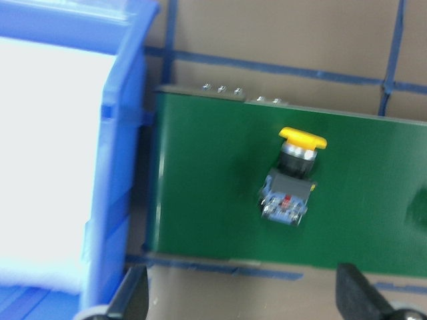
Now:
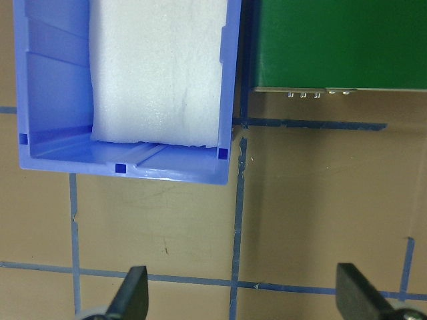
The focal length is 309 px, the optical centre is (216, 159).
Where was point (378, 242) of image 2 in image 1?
out of view
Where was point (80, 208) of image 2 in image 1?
out of view
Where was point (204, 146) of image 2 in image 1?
hidden
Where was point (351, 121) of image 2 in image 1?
[265, 269]
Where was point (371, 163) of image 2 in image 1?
[285, 313]
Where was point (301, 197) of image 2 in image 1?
out of view
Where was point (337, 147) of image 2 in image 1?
[250, 295]
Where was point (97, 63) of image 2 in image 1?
out of view
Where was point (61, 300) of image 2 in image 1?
out of view
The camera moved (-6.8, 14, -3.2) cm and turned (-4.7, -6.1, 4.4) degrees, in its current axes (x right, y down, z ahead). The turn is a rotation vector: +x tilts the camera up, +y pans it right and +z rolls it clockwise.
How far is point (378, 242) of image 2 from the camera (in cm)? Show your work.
Same point in image 1: out of view, so can't triangulate
Depth by eye ~ 42.2 cm
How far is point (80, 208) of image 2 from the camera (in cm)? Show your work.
Same point in image 1: out of view, so can't triangulate
Depth by eye ~ 44.1 cm
